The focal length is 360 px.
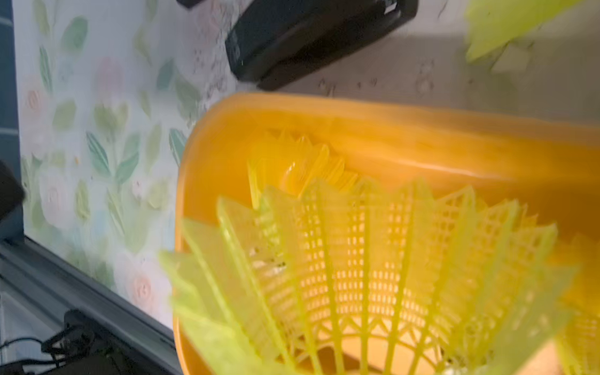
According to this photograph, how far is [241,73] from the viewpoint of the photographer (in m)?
0.22

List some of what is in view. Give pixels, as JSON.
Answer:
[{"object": "shuttlecock", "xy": [360, 336]}]

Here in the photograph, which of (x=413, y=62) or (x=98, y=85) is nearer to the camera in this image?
(x=413, y=62)

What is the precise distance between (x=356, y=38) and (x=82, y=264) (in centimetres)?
37.1

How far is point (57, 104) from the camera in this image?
41.8 centimetres

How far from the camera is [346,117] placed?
14.1cm

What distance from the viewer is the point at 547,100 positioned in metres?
0.15

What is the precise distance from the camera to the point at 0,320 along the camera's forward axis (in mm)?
554

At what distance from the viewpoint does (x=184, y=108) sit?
302mm

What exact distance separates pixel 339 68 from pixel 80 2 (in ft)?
0.95

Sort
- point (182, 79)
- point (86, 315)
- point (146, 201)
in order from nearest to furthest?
1. point (182, 79)
2. point (146, 201)
3. point (86, 315)

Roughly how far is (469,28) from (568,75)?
50 mm

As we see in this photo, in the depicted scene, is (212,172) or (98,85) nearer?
(212,172)

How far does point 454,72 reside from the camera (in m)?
0.18

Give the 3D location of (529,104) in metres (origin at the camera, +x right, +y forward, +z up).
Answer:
(0.105, 0.157, 0.035)

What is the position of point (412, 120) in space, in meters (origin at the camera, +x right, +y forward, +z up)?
(0.041, 0.127, 0.022)

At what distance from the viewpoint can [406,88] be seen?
0.630 feet

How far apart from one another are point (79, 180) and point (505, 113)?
15.74 inches
